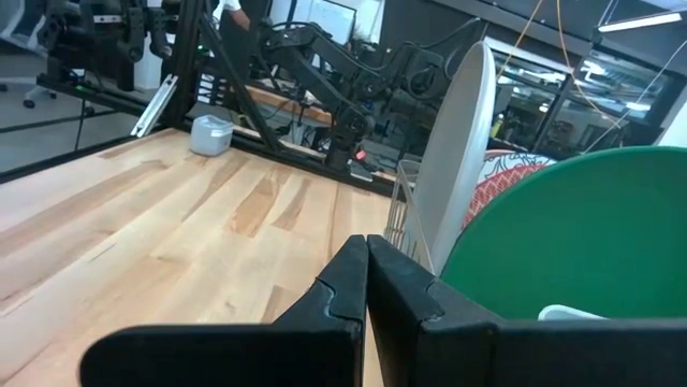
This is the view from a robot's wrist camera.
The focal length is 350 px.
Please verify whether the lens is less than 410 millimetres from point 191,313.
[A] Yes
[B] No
[A]

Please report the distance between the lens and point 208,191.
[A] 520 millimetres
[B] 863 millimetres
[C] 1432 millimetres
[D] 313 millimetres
[A]

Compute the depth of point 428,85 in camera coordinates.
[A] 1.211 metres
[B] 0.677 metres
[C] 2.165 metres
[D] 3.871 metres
[B]

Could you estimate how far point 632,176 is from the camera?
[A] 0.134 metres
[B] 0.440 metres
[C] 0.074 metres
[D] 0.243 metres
[D]

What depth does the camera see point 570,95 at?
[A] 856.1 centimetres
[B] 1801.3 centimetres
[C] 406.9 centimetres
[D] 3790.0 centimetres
[C]

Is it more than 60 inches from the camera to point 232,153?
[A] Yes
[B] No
[B]

